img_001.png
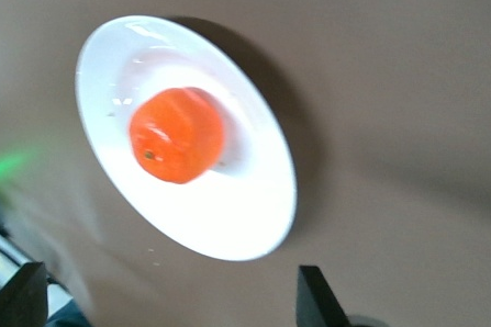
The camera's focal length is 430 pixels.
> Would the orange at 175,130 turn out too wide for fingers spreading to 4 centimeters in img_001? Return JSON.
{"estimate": true}
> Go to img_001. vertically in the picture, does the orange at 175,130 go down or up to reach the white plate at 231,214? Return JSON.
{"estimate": "down"}
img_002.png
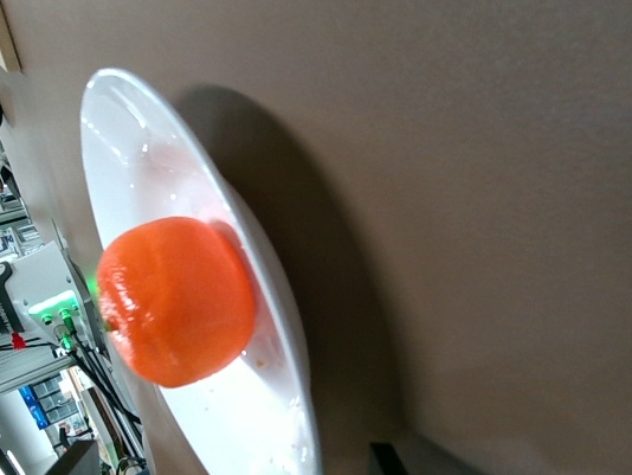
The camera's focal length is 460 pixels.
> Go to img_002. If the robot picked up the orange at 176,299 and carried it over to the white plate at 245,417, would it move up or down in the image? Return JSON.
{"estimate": "down"}
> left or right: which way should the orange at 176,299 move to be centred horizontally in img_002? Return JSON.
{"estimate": "right"}
